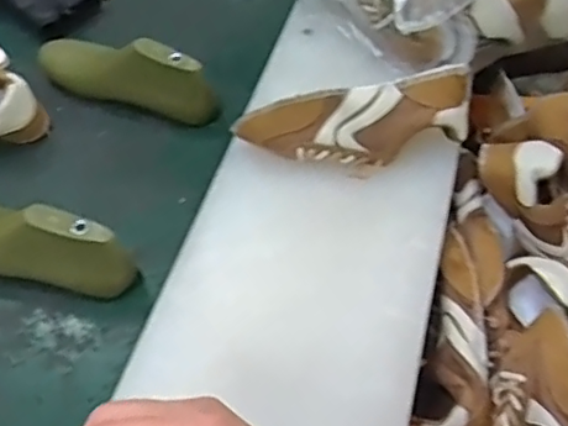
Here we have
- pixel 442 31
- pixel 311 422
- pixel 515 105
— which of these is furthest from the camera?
pixel 515 105

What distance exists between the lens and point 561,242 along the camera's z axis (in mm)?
758

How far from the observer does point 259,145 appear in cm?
74.9

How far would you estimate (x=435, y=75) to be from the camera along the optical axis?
724 mm

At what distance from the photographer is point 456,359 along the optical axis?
2.285ft

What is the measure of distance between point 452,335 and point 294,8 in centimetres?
45.7

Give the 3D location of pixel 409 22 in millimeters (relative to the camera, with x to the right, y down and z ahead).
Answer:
(135, -205, 764)

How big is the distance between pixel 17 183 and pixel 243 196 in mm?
296

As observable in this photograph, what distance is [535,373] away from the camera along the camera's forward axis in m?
0.65

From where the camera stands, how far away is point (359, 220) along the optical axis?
2.273 feet

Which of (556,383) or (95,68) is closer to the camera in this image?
(556,383)

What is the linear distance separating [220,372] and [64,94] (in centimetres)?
46.2

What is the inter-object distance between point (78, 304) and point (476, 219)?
0.42m

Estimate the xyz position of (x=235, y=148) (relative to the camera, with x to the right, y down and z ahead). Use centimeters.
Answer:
(-5.1, -6.8, 76.3)

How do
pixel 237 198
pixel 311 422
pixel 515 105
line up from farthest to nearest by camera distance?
1. pixel 515 105
2. pixel 237 198
3. pixel 311 422

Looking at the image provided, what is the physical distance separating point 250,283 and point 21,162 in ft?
1.22

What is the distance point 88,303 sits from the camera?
2.382 feet

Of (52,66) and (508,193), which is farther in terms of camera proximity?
(52,66)

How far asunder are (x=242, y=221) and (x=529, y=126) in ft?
1.11

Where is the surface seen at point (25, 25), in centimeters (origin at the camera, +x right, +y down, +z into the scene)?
(-35.3, -25.7, 98.7)

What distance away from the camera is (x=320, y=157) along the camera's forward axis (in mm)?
737

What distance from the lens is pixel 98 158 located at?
84.9cm
